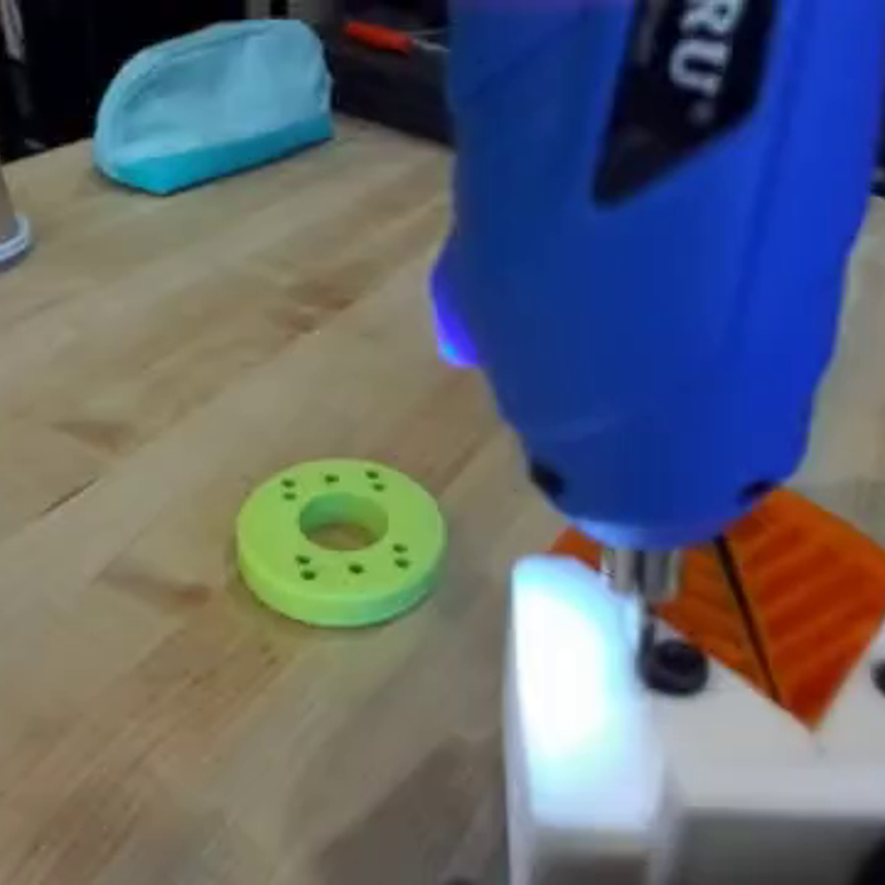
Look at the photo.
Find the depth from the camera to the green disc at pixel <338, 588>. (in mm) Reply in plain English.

The z-distance from the camera to the green disc at pixel <338, 588> is 354 millimeters.

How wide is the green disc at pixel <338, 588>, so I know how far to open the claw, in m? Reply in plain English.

In reality, the green disc at pixel <338, 588> is 0.086 meters wide.

